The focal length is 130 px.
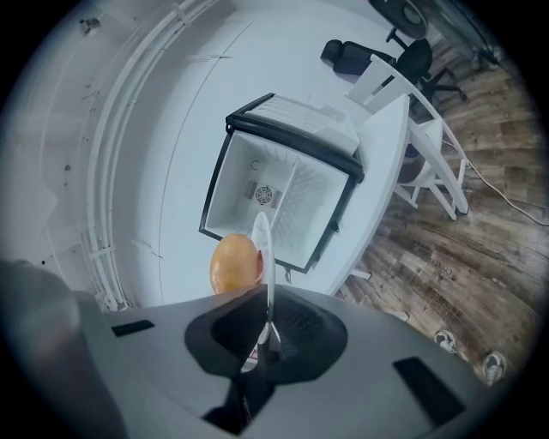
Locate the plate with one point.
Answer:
(263, 248)

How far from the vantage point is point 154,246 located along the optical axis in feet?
4.266

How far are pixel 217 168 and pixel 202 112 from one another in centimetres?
109.2

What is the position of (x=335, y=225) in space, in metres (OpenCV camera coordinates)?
(0.219, 0.017, 0.417)

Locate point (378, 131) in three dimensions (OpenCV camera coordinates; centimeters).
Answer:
(37.6, -31.2, 32.8)

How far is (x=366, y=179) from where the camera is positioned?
351 millimetres

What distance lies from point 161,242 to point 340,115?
1975 mm

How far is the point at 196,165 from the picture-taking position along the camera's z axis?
1057 millimetres

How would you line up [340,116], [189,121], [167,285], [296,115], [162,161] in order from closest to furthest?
[296,115] < [340,116] < [189,121] < [162,161] < [167,285]

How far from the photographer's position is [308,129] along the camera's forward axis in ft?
1.149

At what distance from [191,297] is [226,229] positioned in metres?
1.617

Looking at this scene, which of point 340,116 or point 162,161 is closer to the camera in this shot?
point 340,116

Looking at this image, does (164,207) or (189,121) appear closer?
(189,121)

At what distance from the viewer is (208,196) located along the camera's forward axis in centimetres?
43.5

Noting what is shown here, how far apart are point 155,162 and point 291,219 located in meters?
1.544

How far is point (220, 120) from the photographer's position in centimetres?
95.3

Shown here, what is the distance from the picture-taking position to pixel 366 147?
0.387m

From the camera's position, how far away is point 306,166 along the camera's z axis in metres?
0.484
